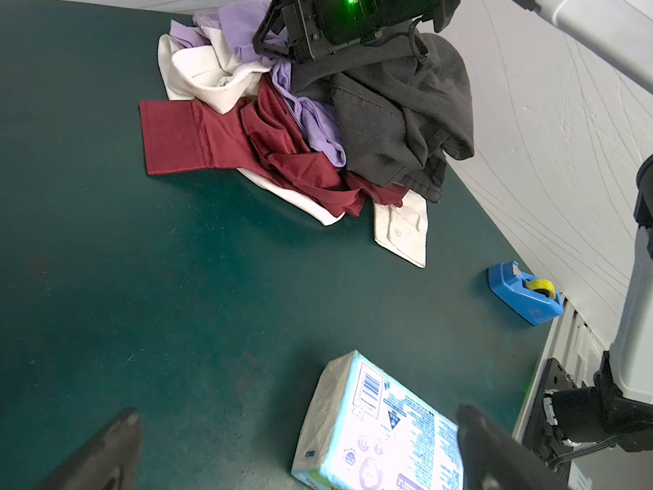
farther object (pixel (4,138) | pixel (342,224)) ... pixel (342,224)
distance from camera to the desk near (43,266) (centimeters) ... 22.9
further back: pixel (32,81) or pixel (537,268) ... pixel (537,268)
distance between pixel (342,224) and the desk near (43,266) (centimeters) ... 32.5
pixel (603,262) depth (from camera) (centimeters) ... 69.0
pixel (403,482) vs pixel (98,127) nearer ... pixel (403,482)
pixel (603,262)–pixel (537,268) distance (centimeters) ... 10.9
